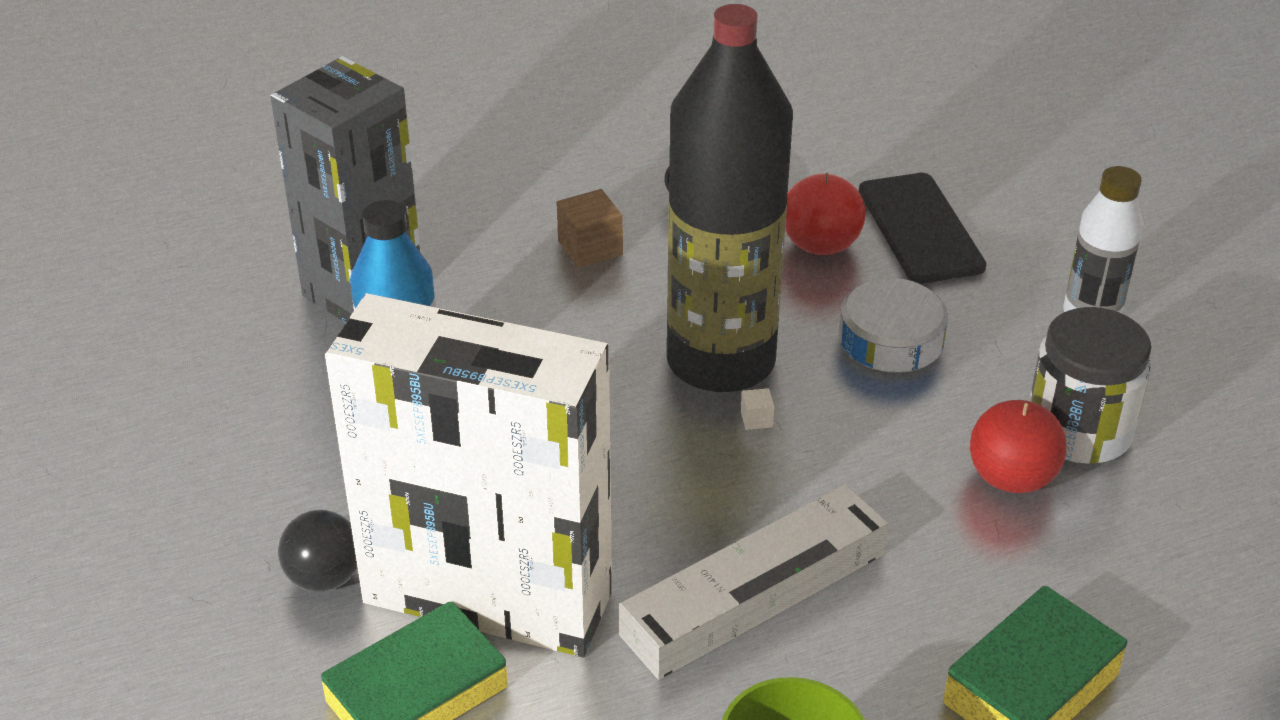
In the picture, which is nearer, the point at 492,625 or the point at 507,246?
the point at 492,625

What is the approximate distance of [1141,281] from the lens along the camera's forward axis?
1.50 m

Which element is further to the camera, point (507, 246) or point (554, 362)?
point (507, 246)

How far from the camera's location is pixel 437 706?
1.14 metres

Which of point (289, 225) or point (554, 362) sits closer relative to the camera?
point (554, 362)

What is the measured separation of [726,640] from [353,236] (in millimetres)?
443

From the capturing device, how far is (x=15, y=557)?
1.26 m

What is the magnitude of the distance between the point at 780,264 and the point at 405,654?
0.41m

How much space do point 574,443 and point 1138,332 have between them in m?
0.48

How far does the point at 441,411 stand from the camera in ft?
3.55

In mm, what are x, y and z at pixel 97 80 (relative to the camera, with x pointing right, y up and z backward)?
(-527, 271, -1730)

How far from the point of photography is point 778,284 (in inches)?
53.47

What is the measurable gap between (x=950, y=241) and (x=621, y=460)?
1.252ft

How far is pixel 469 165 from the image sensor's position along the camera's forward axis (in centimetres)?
162.5

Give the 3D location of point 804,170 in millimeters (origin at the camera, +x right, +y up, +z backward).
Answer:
(150, 172, -1620)

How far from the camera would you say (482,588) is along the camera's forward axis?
1182 mm

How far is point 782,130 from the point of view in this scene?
1.25 metres
